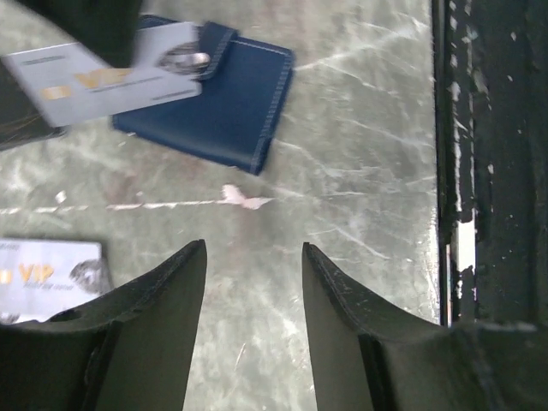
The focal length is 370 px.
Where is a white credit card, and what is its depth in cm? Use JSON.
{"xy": [79, 90], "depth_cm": 19.1}
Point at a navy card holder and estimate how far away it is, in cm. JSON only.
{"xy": [217, 124], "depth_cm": 23.0}
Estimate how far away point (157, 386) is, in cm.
8.7
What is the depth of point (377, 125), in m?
0.23
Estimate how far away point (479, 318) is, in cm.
22.3
